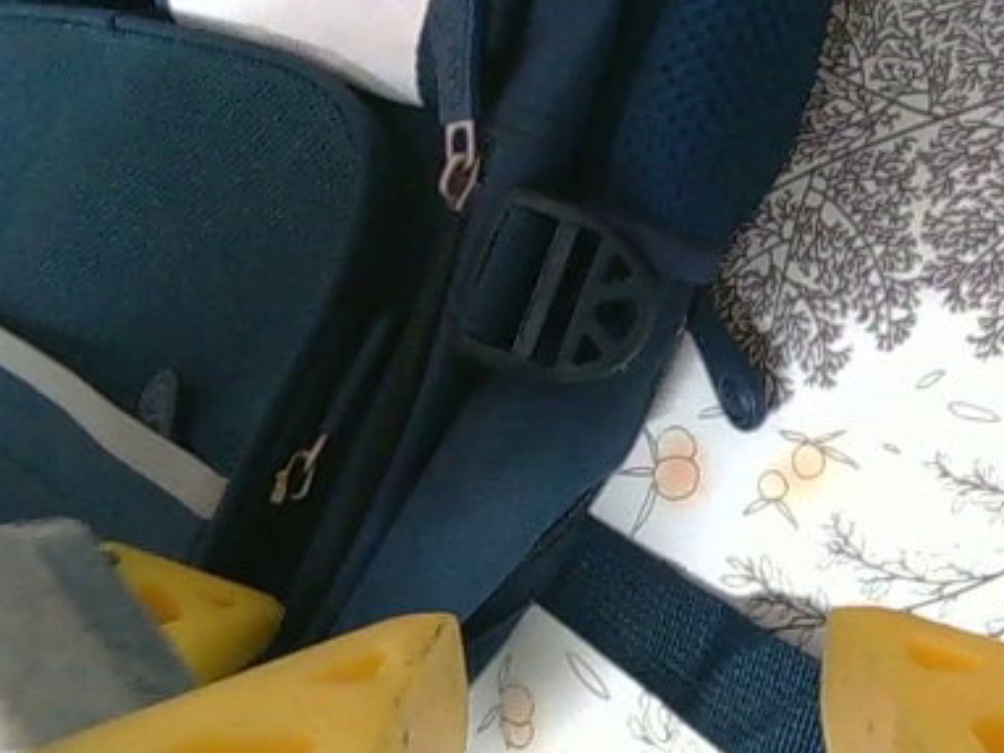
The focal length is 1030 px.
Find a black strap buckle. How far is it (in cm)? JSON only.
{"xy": [562, 300], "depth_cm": 18.3}
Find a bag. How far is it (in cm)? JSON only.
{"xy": [365, 24], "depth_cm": 23.1}
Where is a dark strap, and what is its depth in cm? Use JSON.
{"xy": [737, 680], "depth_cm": 19.5}
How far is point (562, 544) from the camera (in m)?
0.22
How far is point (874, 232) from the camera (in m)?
0.20
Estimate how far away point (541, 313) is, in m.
0.18
